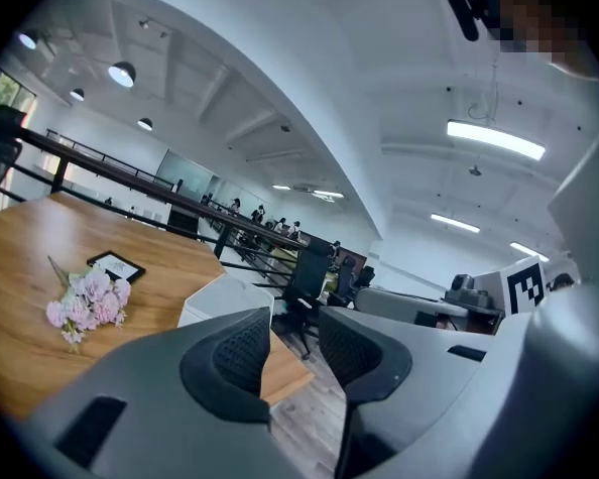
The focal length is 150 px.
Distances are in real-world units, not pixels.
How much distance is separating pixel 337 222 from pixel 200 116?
5.670 m

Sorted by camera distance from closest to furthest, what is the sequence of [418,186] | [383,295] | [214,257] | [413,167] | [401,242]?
1. [383,295]
2. [214,257]
3. [413,167]
4. [418,186]
5. [401,242]

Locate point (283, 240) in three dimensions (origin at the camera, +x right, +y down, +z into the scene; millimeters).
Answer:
(-175, 11, 1697)

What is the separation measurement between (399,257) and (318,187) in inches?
141.60

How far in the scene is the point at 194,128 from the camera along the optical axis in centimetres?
342.5

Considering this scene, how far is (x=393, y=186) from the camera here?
368.3cm

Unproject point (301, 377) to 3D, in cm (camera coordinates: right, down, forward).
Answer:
(0.6, 35.8, 31.7)

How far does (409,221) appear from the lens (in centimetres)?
439.8

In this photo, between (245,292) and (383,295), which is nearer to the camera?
(383,295)

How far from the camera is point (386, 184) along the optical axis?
135.82 inches

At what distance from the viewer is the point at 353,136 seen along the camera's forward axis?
196.0 cm

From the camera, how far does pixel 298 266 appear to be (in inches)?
68.73

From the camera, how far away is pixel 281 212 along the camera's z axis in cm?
550.6

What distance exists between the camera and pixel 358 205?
296.5 centimetres

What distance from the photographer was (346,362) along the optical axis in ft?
0.222

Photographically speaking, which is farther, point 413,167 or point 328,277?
point 413,167

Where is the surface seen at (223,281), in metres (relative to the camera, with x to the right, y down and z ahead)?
(-0.241, 0.136, 0.445)

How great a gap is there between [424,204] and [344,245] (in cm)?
285.0

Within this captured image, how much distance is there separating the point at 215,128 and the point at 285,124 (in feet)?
9.414

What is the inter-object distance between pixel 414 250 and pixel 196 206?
539.8 cm

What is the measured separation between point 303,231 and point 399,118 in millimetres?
4301

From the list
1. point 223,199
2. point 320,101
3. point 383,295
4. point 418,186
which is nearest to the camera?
point 383,295

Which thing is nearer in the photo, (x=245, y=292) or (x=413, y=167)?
(x=245, y=292)
